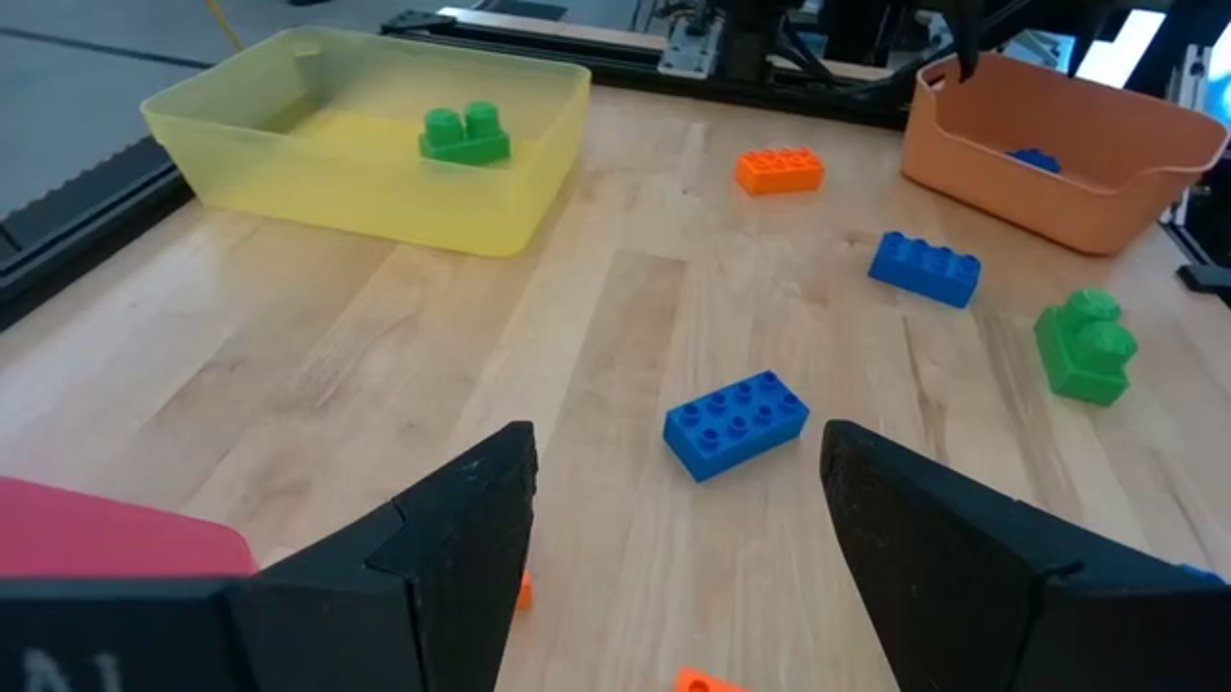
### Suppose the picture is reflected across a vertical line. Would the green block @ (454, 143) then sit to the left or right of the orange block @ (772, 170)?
Right.

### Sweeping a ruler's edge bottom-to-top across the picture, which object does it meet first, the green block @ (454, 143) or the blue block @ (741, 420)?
The blue block.

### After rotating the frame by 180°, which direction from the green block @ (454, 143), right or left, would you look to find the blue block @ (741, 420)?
Left.

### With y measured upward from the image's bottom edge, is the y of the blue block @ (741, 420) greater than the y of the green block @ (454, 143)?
No.

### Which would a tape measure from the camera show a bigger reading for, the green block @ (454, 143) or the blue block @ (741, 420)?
The green block.

